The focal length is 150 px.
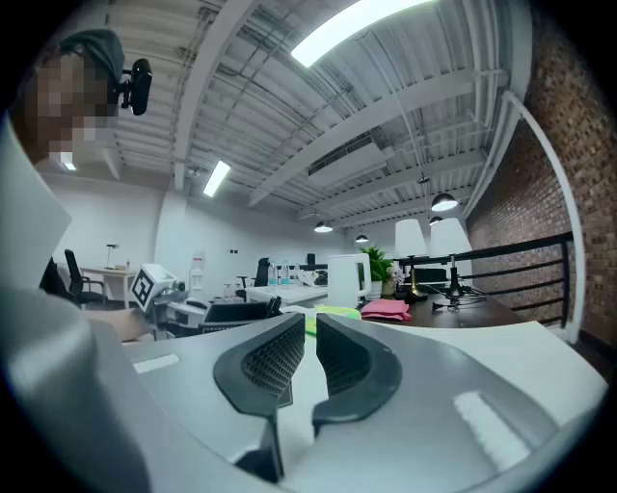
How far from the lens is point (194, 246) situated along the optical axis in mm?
2934

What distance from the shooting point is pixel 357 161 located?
2.318 meters

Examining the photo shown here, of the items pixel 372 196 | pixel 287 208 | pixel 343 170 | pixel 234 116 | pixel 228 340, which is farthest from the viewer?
pixel 287 208

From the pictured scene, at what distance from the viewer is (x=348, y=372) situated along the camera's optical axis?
0.219 feet

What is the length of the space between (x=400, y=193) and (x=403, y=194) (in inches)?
6.45

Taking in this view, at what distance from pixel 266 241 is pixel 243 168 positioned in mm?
2101

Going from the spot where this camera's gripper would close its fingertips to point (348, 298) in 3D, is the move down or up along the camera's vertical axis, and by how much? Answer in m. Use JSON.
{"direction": "down", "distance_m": 0.181}

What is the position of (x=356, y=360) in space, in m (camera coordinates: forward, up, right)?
(0.064, -0.062, 0.025)

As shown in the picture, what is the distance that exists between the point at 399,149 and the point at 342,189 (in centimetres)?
199.2

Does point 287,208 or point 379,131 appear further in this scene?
point 287,208

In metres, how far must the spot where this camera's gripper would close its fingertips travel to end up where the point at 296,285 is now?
1.292

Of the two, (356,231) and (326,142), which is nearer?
(326,142)

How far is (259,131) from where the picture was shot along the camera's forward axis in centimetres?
203.2

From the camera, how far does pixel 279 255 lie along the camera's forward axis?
4.387 m

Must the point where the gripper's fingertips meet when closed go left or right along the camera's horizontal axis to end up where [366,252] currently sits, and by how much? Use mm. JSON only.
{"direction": "right", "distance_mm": 296}

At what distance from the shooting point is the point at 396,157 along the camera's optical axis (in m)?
2.544

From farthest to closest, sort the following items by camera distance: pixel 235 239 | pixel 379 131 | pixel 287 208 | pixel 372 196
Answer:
pixel 287 208
pixel 372 196
pixel 235 239
pixel 379 131

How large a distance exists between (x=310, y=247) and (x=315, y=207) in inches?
57.29

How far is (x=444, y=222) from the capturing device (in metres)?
0.570

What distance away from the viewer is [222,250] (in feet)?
11.055

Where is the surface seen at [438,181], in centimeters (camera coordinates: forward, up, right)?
(305.2, 172.2, 351.5)

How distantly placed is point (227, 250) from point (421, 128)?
483.9 cm

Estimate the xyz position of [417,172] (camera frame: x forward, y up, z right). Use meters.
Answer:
(2.664, 1.617, 2.442)

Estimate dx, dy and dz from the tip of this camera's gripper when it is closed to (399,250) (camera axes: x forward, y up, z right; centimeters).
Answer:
(55.7, 1.9, 45.6)

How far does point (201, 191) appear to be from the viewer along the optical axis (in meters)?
3.172

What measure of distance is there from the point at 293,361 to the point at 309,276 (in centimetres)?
130.6

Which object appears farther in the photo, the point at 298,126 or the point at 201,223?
the point at 201,223
